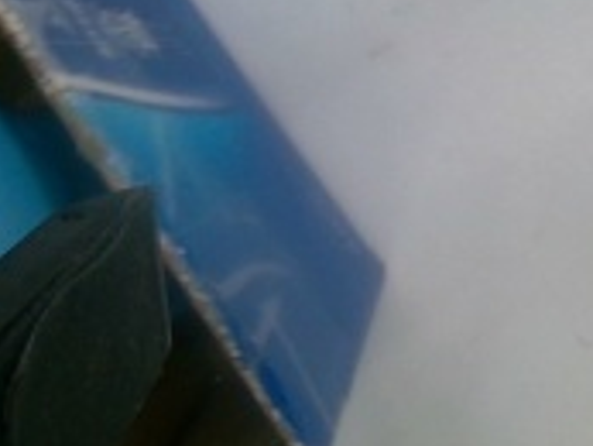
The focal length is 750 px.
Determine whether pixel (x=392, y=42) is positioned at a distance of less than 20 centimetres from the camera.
no
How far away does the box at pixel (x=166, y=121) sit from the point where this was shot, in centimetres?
The box at pixel (x=166, y=121) sits about 21.3 centimetres away.
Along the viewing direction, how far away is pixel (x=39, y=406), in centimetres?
I'd say 7.3 centimetres.
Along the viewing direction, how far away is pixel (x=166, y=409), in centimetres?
31.1 centimetres or so.
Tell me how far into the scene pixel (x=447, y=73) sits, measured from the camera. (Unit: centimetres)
That's 31.5 centimetres.
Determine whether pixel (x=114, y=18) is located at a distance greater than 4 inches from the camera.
yes
